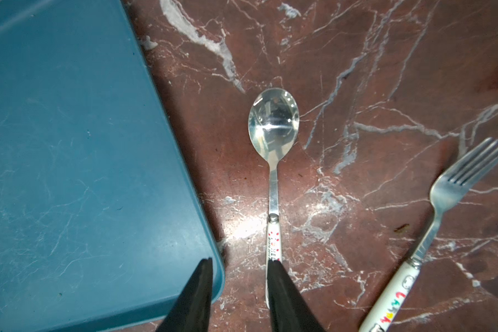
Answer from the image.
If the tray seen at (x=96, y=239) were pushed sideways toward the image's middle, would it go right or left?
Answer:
right
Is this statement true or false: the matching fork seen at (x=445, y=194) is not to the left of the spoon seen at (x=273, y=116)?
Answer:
true
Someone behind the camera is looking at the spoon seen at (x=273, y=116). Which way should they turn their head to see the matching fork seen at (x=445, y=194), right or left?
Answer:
right
